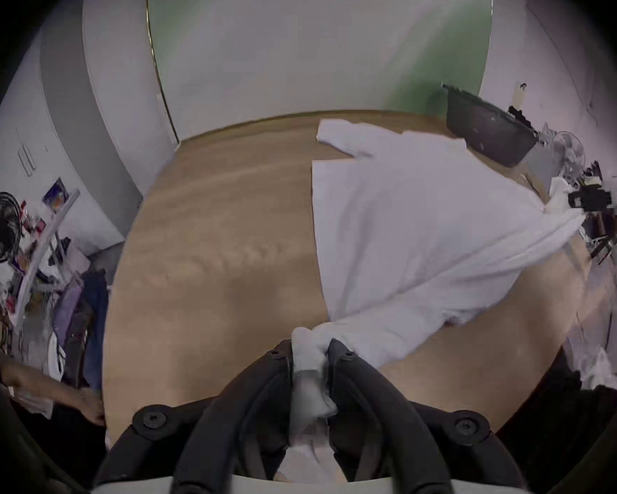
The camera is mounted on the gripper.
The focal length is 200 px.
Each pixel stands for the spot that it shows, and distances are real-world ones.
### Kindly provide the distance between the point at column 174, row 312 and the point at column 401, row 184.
~323mm

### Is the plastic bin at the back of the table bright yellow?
No, the bin is dark grey.

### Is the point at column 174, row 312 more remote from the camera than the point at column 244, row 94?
No

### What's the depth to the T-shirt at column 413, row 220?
Its depth is about 218mm.

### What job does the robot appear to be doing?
It seems to be spreading out or folding a piece of clothing on a table.

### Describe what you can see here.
A black gripper pinches part of a white garment lying on a brown table, with another gripper holding it at the right, a dark bin at the back and a cluttered room around.

